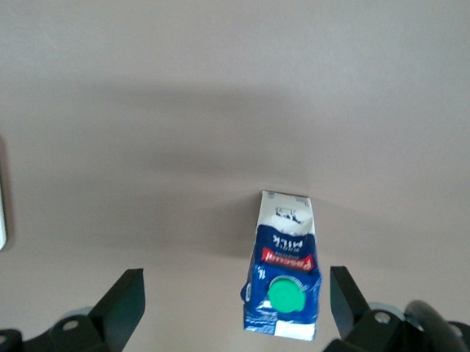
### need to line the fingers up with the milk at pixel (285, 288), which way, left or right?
right

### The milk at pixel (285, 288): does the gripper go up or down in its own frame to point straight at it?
down

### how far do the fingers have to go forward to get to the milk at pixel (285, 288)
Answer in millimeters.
134 millimeters

